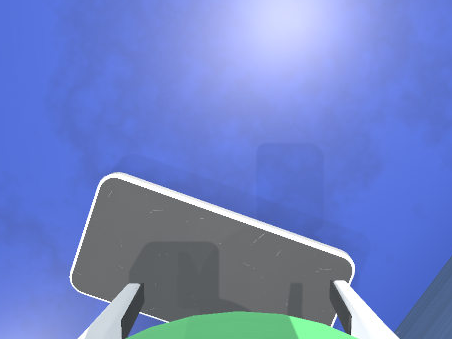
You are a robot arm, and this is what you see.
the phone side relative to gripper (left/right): Left.
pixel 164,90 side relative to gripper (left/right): Left.
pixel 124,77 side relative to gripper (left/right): Left.
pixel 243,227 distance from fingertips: 6.5 centimetres.
